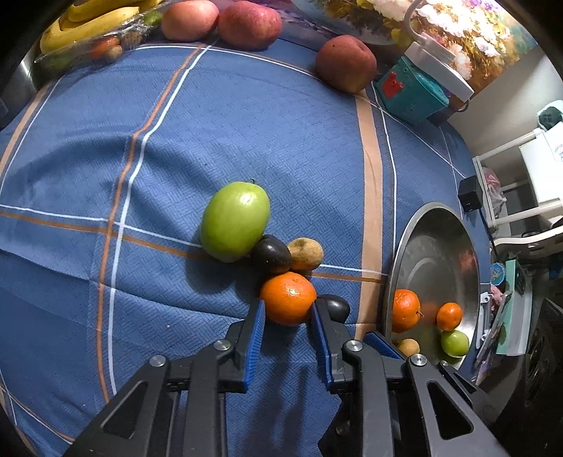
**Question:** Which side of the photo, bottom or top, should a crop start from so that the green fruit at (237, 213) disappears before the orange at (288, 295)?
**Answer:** top

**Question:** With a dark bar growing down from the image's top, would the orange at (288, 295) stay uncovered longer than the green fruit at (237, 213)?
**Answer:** yes

